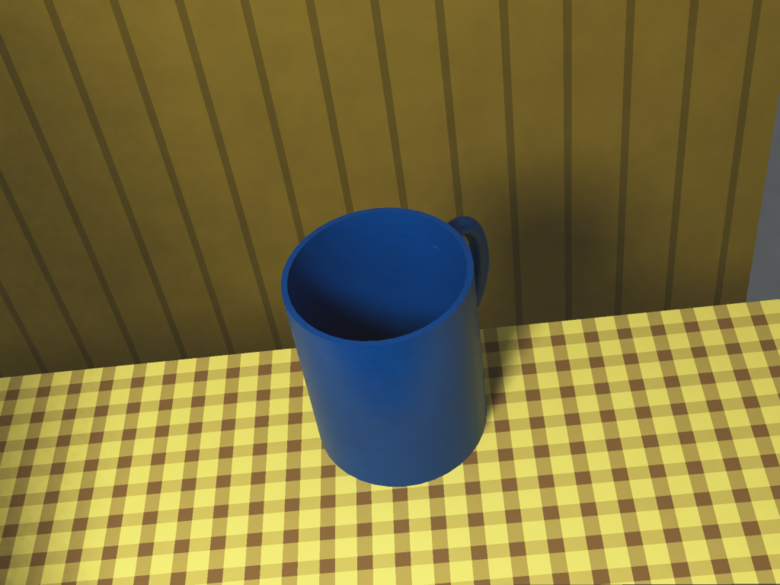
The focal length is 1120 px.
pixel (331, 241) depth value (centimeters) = 56.0
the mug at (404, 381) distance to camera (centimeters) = 51.5
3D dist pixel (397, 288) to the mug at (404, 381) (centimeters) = 9.1
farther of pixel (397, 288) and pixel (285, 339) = pixel (285, 339)
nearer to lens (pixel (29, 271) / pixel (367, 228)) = pixel (367, 228)
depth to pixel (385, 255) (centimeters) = 57.8
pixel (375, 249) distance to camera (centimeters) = 57.4
